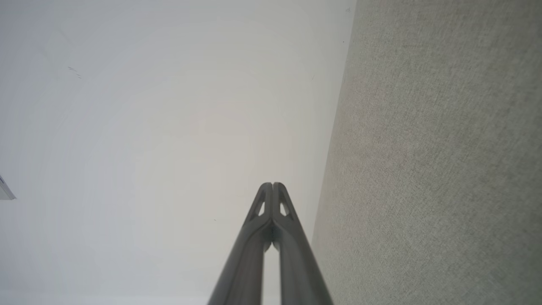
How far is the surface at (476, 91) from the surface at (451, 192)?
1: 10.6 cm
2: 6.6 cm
2

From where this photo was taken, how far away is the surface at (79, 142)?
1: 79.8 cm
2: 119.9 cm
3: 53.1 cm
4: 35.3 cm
3

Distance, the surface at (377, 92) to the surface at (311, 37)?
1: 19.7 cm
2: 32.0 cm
2

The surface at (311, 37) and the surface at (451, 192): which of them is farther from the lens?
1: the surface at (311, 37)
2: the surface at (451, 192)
1

